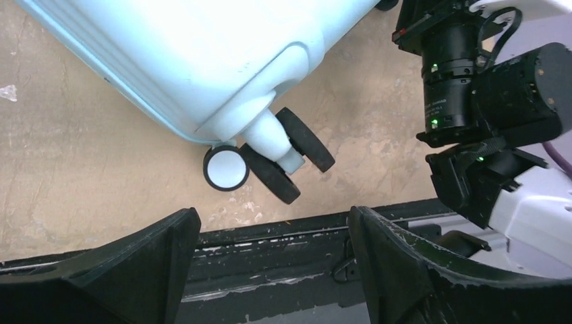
What is the depth gap between the gripper fingertips and the wheel located at 304,141, along the approach direction only in m? Tell me briefly. Estimated 0.058 m.
Left of the end effector or right of it, where's the wheel located at 304,141? Answer in a sentence. For the wheel located at 304,141, it's right.
